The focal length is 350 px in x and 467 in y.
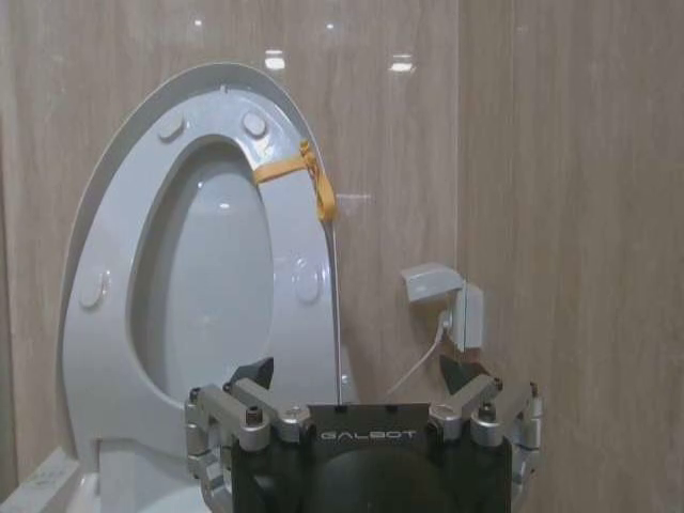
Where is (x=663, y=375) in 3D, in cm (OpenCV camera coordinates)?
(28.0, 7.5, 30.2)

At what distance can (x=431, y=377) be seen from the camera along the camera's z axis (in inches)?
30.80

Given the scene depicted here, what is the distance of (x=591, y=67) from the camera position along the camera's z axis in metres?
0.390

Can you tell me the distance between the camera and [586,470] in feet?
1.289

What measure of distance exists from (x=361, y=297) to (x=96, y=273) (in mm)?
512

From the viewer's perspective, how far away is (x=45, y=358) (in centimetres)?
75.5

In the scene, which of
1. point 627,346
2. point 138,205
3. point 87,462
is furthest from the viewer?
point 138,205

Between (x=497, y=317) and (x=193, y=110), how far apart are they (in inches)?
22.64

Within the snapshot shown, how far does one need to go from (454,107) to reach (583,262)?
489 mm

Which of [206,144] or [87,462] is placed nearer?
[87,462]

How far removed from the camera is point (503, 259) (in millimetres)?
595

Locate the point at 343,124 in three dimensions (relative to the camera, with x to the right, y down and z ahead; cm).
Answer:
(-0.6, -24.2, 80.3)

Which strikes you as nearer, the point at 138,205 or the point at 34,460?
the point at 138,205

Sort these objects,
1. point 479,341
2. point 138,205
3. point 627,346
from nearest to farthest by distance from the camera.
point 627,346 < point 138,205 < point 479,341

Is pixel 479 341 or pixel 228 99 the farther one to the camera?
pixel 479 341

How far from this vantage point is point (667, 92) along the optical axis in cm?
30.0

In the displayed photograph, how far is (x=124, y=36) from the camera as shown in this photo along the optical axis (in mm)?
776

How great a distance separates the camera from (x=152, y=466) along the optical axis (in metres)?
0.444

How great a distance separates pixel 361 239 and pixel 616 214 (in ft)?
1.683

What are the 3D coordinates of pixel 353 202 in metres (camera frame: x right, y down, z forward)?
(0.016, -0.105, 0.804)

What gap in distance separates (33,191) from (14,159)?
6.8 centimetres

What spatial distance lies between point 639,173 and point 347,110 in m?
0.587

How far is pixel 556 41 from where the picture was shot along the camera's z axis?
0.453m
